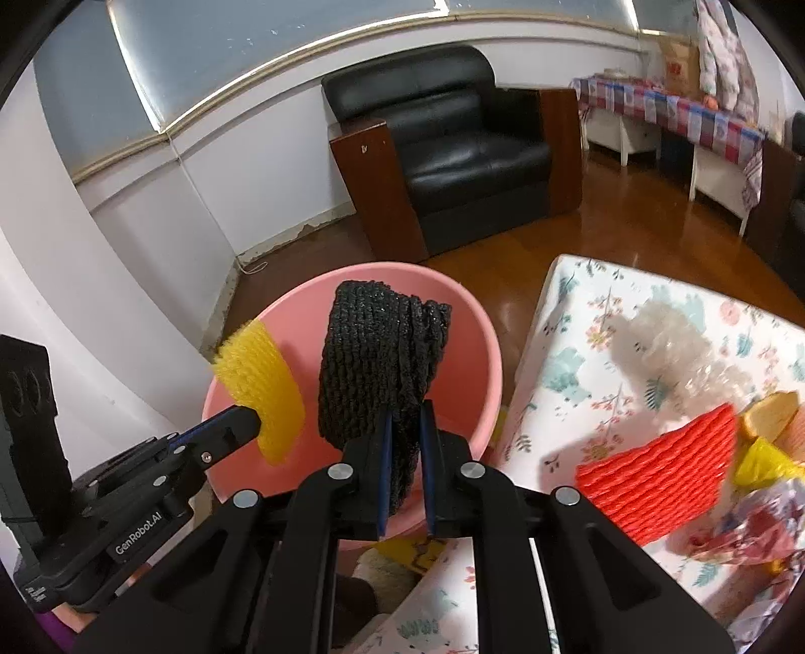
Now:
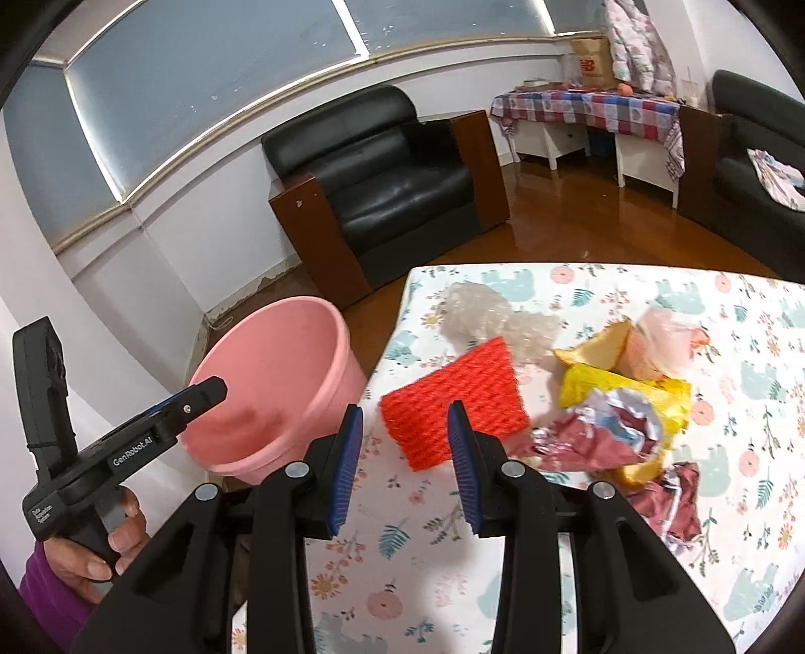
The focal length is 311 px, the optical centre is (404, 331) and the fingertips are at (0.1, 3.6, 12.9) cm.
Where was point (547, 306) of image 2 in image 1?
[718, 349]
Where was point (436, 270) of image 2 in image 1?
[594, 267]
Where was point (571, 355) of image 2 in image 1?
[747, 423]
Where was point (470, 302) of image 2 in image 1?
[681, 338]
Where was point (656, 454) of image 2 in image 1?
out of view
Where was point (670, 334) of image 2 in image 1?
out of view
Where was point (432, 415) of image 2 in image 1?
[652, 502]
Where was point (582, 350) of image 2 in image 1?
[750, 415]
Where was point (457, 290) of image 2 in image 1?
[656, 314]
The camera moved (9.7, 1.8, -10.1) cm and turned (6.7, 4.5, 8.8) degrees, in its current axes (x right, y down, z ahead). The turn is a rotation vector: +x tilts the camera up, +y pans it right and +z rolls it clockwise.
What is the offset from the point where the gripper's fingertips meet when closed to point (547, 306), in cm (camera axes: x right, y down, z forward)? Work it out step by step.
In image 1: (718, 349)
Lens distortion: too large to triangulate
Estimated depth ≈ 26.1 cm
Right of the camera ≈ 13.1 cm
Down from the camera ≈ -2.3 cm
Offset = (right, down, depth) − fingertips = (13.1, -2.3, 26.1) − (0.1, 3.6, 12.9) = (13.0, -5.9, 13.2) cm
Between the fingers? no
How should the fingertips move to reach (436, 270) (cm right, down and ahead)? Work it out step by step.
In image 1: (594, 267)
Lens distortion: too large to triangulate
Estimated depth ≈ 33.8 cm
Right of the camera ≈ 3.6 cm
Down from the camera ≈ -6.8 cm
Offset = (right, down, depth) − fingertips = (3.6, -6.8, 33.8) − (0.1, 3.6, 12.9) = (3.5, -10.4, 20.9) cm
Between the fingers? no
